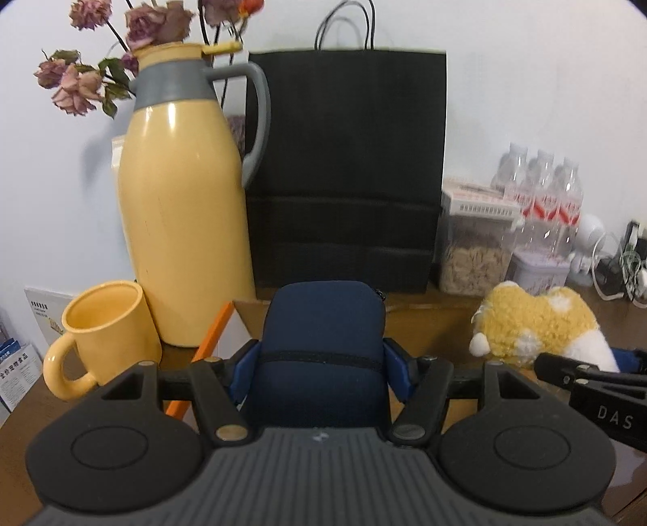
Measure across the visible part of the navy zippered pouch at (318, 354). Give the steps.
Physical span ~ 5.4 cm
Endpoints: (257, 354), (384, 354)
Span in pixels = 384 - 257 = 127 px
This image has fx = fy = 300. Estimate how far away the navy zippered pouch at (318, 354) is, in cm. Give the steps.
Depth = focal length * physical span / span in pixels = 300 * 5.4 / 127 = 12.8 cm
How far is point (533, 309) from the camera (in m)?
0.164
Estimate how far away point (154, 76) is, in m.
0.209
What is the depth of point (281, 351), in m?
0.118
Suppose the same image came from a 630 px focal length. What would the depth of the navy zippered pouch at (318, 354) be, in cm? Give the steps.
Depth = focal length * physical span / span in pixels = 630 * 5.4 / 127 = 26.8 cm
